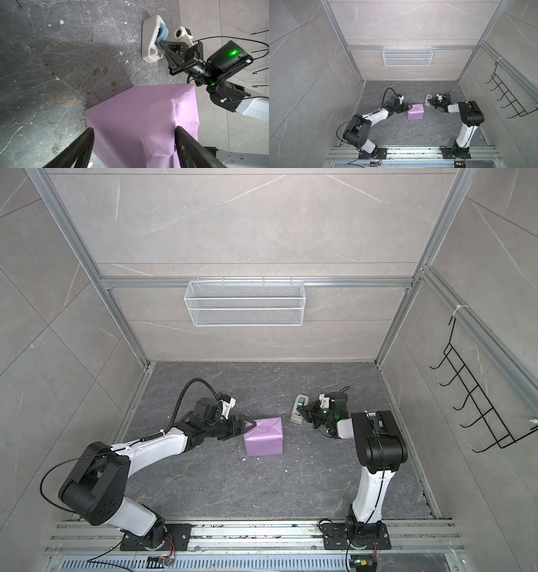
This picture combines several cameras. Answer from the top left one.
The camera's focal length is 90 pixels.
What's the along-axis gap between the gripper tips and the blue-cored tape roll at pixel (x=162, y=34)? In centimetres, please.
approximately 21.8 centimetres
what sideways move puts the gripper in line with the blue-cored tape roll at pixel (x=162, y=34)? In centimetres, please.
8.0 centimetres to the right
